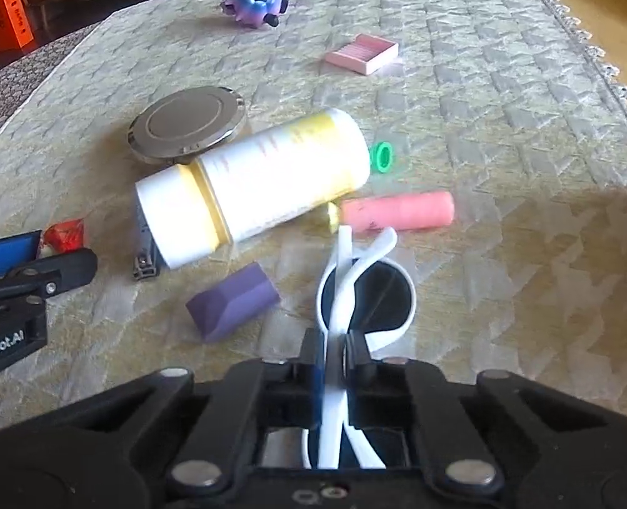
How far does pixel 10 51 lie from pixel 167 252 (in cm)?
237.9

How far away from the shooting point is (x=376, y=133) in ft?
0.896

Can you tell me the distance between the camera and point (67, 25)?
1.796m

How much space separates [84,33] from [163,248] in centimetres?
43.7

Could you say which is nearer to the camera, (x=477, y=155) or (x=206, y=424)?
(x=206, y=424)

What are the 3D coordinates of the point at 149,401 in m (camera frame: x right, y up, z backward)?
(-0.029, -0.026, -0.077)

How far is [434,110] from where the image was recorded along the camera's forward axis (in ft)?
0.936

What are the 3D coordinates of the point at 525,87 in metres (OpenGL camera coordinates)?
(0.153, 0.120, -0.297)

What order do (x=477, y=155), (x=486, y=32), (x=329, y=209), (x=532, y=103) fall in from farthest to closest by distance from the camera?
1. (x=486, y=32)
2. (x=532, y=103)
3. (x=477, y=155)
4. (x=329, y=209)

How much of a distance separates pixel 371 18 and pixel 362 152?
0.811 feet

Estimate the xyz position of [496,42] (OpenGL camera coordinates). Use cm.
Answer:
(15.4, 18.0, -34.4)

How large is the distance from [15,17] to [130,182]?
2.230 metres

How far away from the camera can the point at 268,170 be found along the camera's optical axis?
7.82 inches

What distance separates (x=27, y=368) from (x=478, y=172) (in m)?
0.257

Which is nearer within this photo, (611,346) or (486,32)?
(611,346)

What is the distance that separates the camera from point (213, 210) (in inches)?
7.64

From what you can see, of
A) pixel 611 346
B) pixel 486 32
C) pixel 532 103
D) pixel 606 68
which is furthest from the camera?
pixel 486 32

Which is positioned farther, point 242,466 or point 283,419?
point 283,419

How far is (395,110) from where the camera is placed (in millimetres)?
288

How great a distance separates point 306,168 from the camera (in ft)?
0.662

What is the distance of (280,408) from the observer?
93mm

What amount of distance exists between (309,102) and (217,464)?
0.276 metres

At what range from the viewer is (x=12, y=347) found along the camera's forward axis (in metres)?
0.135
